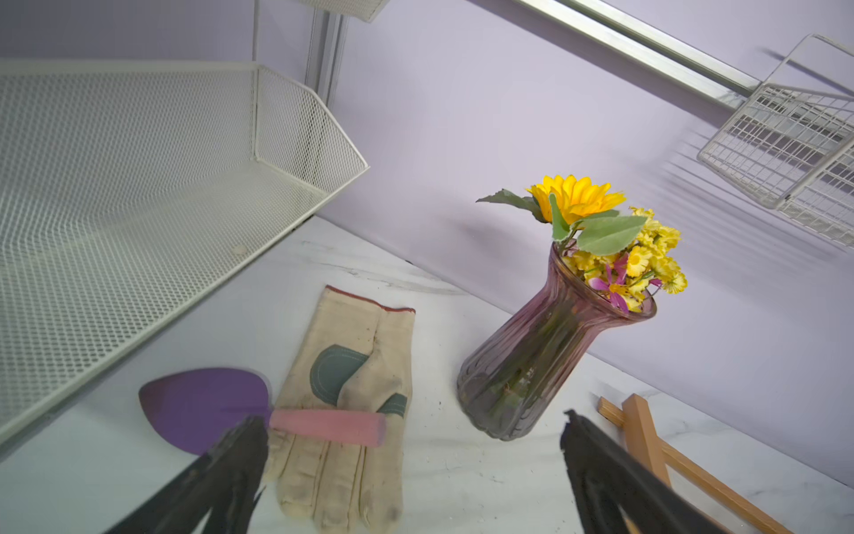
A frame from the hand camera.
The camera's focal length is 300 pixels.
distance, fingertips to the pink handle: 20.7 centimetres
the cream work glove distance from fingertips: 26.2 centimetres
